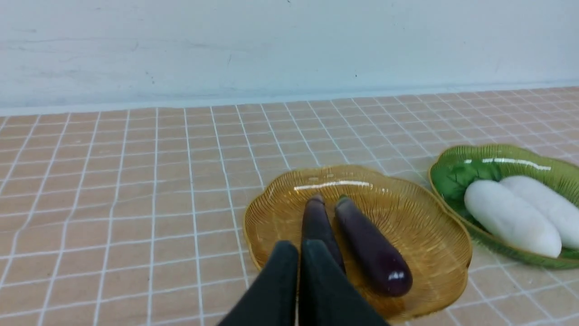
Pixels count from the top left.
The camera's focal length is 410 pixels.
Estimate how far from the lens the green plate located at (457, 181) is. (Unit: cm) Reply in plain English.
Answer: The green plate located at (457, 181) has a depth from the camera of 56.8 cm.
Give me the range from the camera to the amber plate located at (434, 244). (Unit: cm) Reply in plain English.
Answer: The amber plate located at (434, 244) sits 47.0 cm from the camera.
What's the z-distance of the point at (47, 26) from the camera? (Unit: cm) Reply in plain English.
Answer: The estimated depth of the point at (47, 26) from the camera is 64.7 cm.
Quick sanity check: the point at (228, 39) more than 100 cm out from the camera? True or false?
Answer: false
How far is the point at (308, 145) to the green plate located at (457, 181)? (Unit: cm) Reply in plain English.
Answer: As the crow flies, the point at (308, 145) to the green plate located at (457, 181) is 23.2 cm.
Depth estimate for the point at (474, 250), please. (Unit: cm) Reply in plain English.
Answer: The range from the camera to the point at (474, 250) is 47.9 cm.
